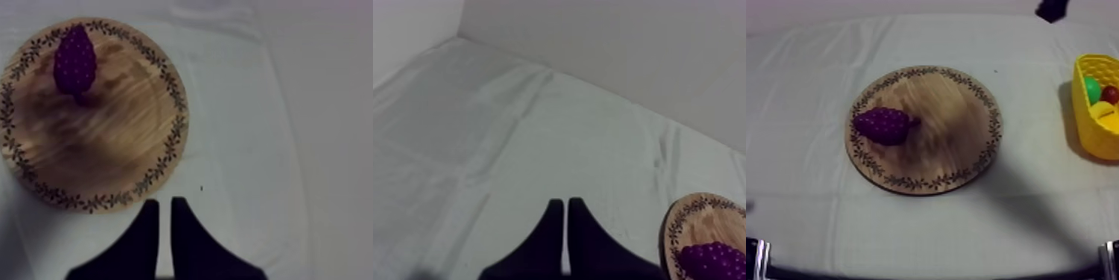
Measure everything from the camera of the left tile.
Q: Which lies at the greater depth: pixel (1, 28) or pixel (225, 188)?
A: Pixel (225, 188)
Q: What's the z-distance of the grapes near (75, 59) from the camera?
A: 37.0 centimetres
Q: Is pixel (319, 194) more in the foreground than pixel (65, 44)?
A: No
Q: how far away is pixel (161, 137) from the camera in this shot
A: 45.6 centimetres
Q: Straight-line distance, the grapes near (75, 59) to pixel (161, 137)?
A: 18.0 centimetres
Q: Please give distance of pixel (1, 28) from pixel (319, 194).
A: 67.9 centimetres
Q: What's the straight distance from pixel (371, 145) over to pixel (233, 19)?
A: 37.3 centimetres
